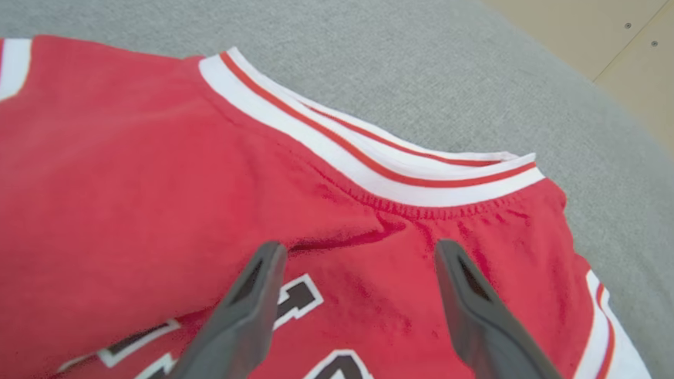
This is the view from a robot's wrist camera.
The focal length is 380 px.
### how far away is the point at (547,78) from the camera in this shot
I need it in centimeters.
34 cm

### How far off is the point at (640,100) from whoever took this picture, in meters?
1.09 m

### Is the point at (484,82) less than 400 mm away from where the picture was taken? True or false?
true

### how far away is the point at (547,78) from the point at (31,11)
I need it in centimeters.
38 cm

